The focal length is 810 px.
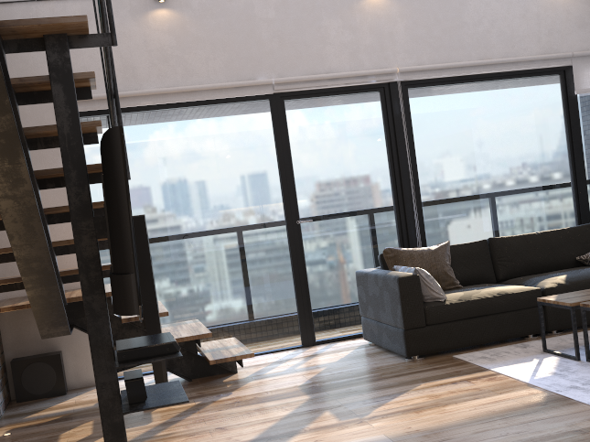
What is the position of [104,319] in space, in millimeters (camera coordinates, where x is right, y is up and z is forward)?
(-850, -443, 3646)

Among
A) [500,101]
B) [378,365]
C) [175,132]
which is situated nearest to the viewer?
[378,365]

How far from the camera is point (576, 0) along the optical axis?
706 cm

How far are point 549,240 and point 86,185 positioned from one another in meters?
4.08

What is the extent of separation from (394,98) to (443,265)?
154cm

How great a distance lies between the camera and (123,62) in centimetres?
620

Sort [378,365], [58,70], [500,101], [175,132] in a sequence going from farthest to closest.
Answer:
[500,101]
[175,132]
[378,365]
[58,70]

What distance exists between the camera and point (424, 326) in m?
5.43

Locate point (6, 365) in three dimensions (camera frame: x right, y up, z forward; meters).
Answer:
(-2.11, -1.06, 5.98)

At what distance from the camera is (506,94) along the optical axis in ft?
22.9

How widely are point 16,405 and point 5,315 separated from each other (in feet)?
2.23

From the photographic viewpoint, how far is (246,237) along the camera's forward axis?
645cm

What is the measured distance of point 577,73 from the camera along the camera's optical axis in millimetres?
7043

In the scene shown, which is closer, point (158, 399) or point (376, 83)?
point (158, 399)

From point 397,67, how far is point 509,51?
3.35 ft

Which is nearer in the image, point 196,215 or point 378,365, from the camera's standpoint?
point 378,365

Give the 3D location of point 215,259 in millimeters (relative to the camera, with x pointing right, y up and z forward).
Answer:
(-624, -304, 6396)

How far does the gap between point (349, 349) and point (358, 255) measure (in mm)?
861

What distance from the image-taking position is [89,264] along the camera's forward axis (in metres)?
3.64

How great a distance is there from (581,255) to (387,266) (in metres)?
1.62

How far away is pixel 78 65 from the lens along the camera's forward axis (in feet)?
20.1

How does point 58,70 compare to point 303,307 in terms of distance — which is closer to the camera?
point 58,70

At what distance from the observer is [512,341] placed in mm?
5594
